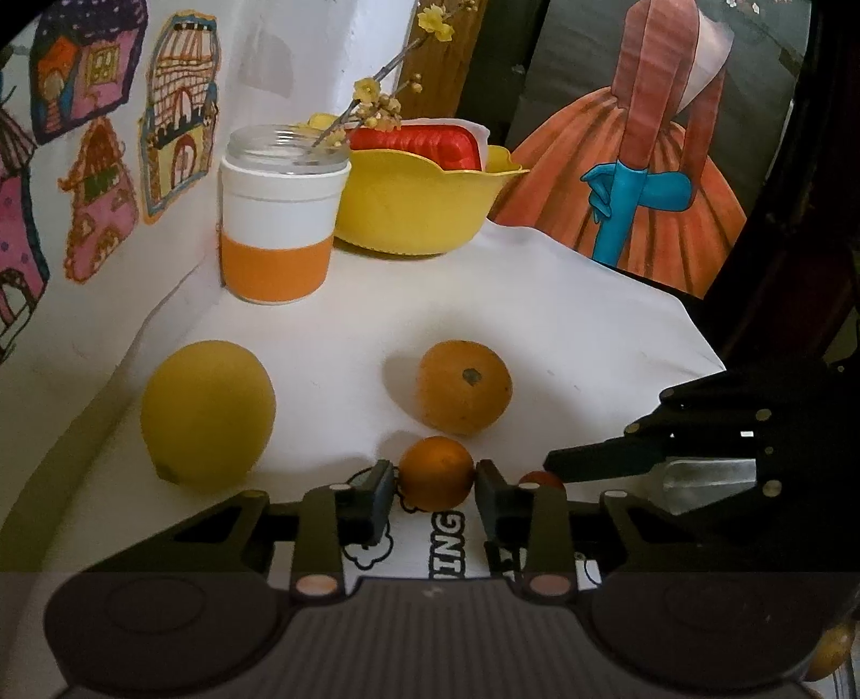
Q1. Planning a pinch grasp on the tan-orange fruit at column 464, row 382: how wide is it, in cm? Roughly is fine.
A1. For the tan-orange fruit at column 464, row 382, the width is 5 centimetres.

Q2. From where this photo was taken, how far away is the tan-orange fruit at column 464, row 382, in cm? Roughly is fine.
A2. The estimated depth of the tan-orange fruit at column 464, row 382 from the camera is 18 centimetres.

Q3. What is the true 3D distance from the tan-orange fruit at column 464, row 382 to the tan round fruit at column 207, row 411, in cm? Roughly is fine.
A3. Going straight from the tan-orange fruit at column 464, row 382 to the tan round fruit at column 207, row 411 covers 11 centimetres.

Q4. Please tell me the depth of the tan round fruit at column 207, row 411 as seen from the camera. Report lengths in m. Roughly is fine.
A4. The tan round fruit at column 207, row 411 is at a depth of 0.12 metres.

